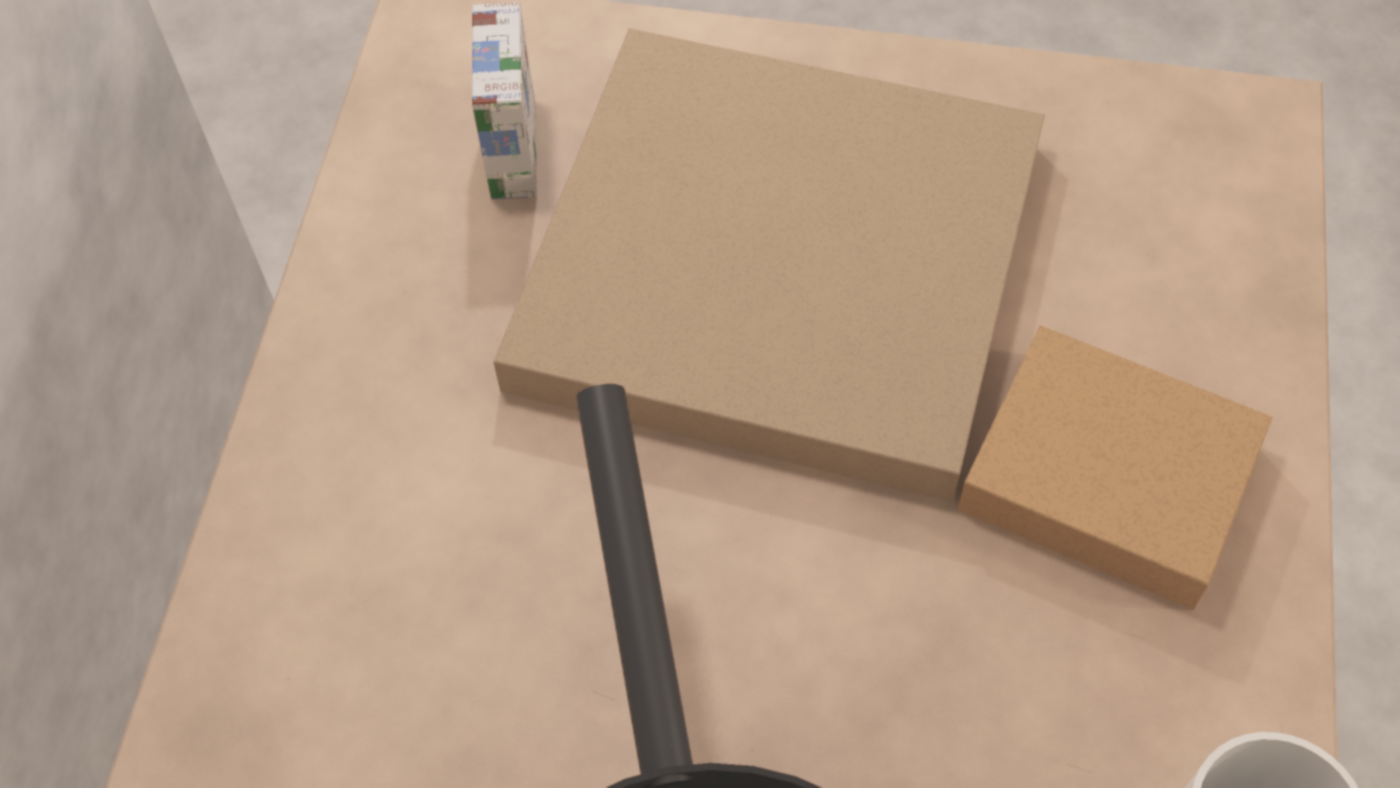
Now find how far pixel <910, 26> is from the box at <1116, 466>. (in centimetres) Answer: 125.7
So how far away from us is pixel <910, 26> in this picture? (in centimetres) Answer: 201.4
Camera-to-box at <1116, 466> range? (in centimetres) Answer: 84.7
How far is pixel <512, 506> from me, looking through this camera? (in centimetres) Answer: 87.7
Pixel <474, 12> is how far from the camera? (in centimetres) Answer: 93.5
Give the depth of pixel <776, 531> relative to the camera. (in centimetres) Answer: 86.7
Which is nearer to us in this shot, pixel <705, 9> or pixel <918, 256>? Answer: pixel <918, 256>
